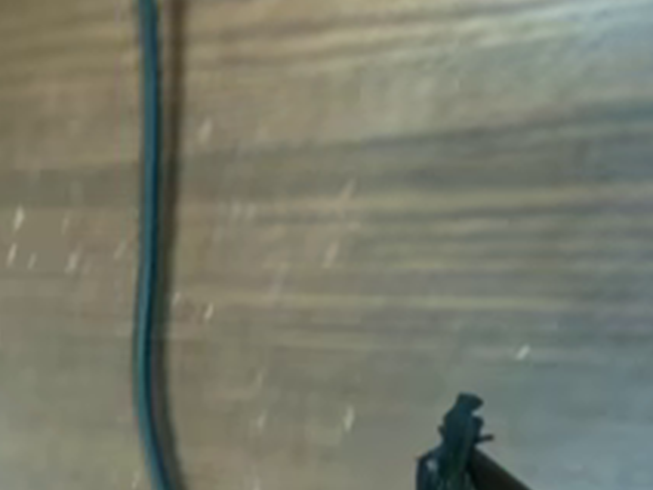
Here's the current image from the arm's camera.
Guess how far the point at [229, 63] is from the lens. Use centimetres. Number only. 21.3
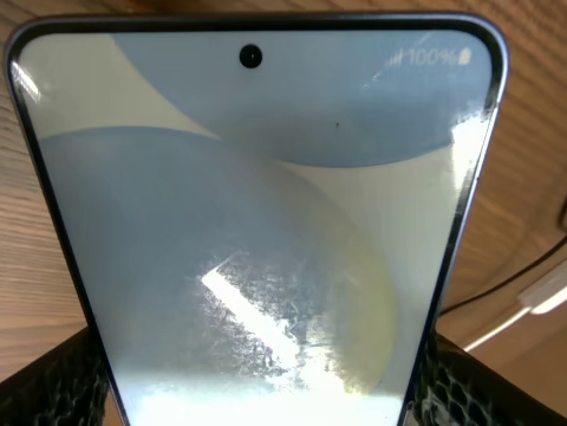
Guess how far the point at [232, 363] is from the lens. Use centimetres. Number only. 8.7
